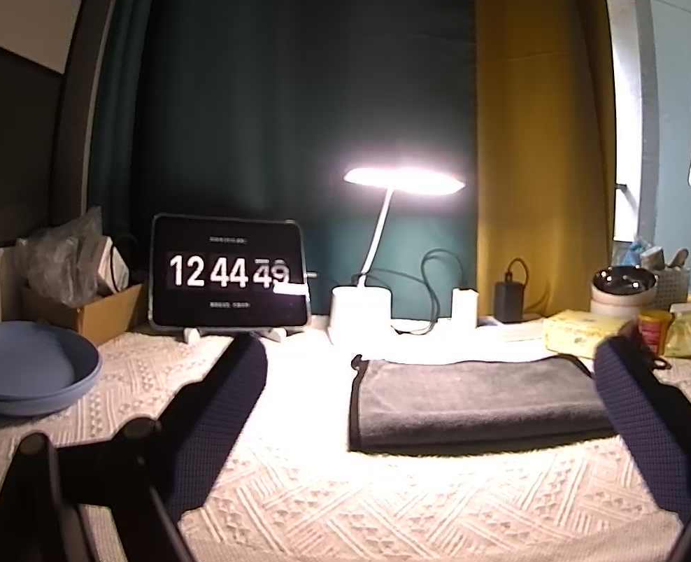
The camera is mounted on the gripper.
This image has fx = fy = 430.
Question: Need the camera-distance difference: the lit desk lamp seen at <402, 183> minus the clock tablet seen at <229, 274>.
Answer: -3.8 inches

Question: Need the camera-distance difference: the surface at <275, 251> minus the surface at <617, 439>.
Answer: 13.9 inches

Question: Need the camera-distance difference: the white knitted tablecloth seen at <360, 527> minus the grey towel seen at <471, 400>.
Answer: -6.9 inches

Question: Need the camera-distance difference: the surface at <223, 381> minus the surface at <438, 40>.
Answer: -20.9 inches

